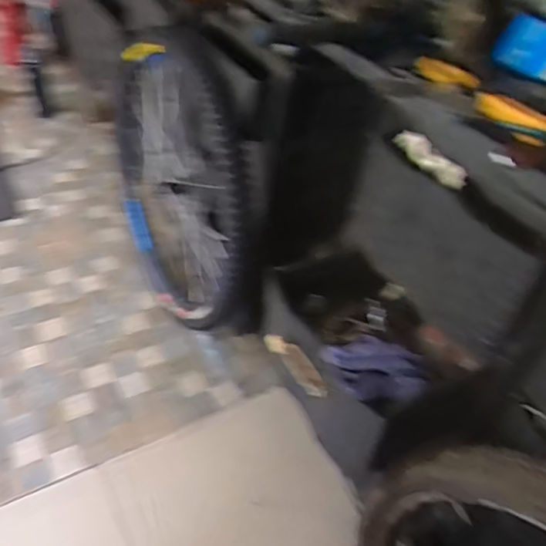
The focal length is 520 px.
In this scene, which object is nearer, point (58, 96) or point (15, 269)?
point (15, 269)

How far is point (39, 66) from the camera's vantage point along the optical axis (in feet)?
7.138

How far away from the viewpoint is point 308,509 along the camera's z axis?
1.077 metres

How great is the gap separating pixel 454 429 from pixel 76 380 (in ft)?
3.057

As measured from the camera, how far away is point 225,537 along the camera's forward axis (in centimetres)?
107.8

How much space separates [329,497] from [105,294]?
828mm

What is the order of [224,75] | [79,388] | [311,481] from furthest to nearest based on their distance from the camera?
[79,388] > [311,481] > [224,75]

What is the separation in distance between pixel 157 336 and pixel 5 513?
0.528 metres

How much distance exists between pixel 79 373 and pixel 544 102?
1148mm

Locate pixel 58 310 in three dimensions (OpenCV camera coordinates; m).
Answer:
(-0.593, 0.103, 1.449)

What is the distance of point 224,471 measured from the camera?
1140 millimetres

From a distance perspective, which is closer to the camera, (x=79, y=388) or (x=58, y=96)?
(x=79, y=388)

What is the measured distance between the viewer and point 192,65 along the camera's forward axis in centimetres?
109.8

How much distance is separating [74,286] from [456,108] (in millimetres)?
1184

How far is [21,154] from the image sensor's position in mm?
2004

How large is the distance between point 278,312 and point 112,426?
620 mm

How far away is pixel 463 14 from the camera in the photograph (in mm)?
738

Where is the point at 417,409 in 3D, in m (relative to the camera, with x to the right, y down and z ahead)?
(0.189, 0.178, 0.687)

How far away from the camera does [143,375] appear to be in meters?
1.367

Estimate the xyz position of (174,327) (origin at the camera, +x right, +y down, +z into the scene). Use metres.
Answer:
(-0.253, 0.140, 1.349)

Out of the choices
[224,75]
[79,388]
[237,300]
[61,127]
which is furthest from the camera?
[61,127]

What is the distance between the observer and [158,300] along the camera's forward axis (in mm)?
1448

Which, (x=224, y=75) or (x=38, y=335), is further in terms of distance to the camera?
(x=38, y=335)
